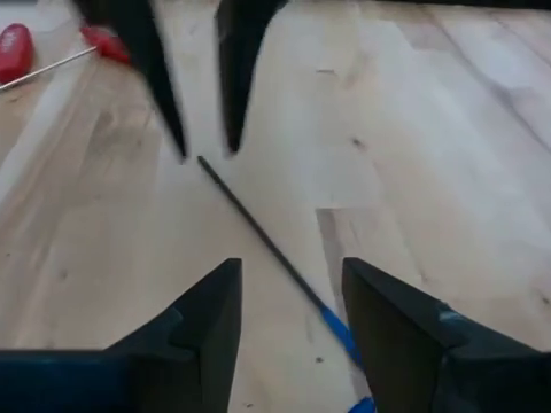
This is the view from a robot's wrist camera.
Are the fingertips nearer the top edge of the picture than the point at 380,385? yes
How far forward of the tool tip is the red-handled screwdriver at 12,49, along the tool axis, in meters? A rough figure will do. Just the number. 0.20
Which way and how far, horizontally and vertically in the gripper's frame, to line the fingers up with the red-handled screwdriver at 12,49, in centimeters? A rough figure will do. left: 19 and up: 7
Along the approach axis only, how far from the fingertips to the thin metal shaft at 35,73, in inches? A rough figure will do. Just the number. 8
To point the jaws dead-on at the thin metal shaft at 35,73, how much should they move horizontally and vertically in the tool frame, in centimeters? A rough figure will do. left: 18 and up: 5
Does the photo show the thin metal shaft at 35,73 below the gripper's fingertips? no
